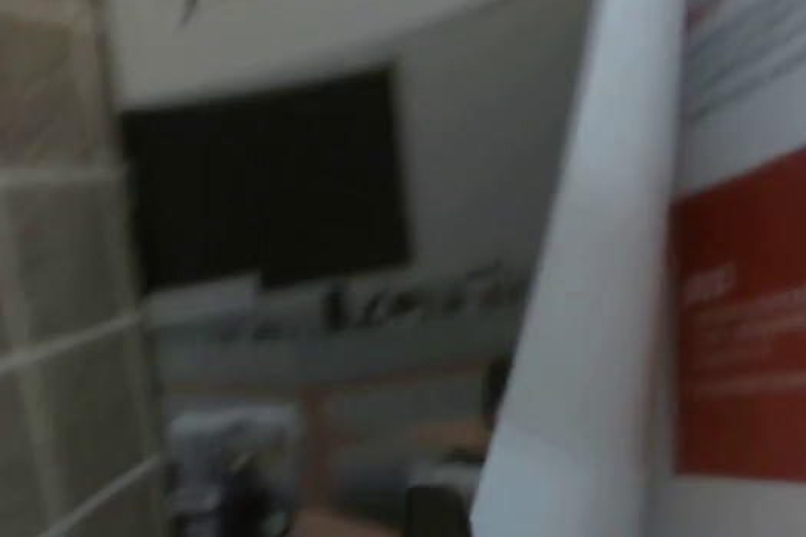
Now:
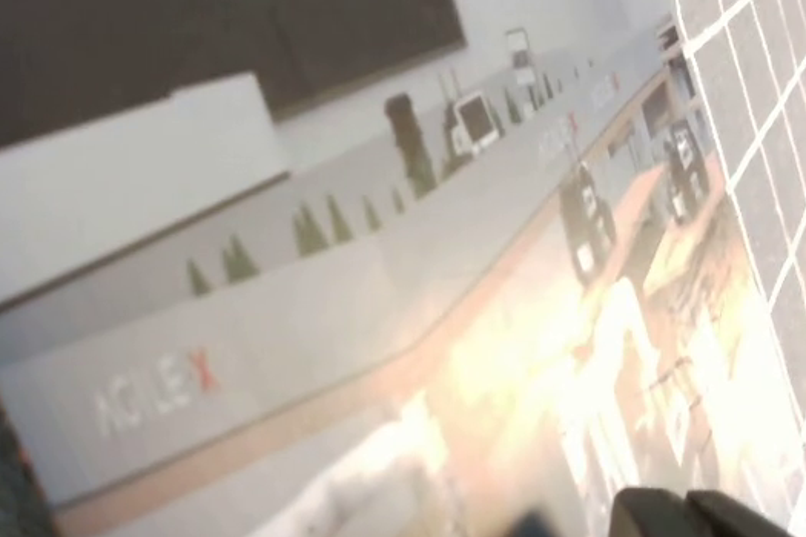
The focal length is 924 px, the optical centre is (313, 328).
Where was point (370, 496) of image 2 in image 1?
[254, 429]
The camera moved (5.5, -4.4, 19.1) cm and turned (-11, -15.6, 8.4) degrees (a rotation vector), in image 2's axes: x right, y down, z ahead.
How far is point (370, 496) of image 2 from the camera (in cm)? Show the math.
Same point in image 1: (254, 429)
Lens distortion: small
With the camera's turn undone = (254, 429) rotated by (11, 15.6, -8.4) degrees = (511, 240)
Shift in y = 240 - 496 = -256 px
Pixels from centre = 240 - 328 = -88 px
Depth = (focal length × move down - pixels from centre × move ahead) / shift = (924 × (-4.4) - (-88) × 19.1) / (-256) = (-4065.6 - (-1680.8)) / (-256) = -2384.8 / (-256) = 9.3 cm
